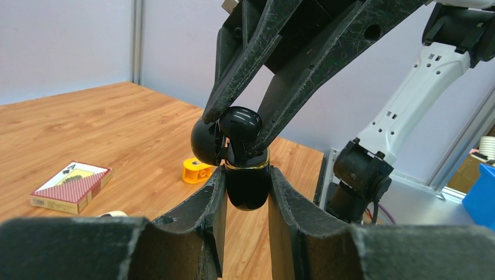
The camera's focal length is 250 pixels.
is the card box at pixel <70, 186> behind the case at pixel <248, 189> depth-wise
yes
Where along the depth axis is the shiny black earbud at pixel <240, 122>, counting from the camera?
approx. 10.6 centimetres
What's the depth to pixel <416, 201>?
approx. 61.6 centimetres
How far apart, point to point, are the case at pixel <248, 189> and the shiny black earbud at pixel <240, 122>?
approx. 3.4 centimetres
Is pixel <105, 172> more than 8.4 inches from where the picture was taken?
yes
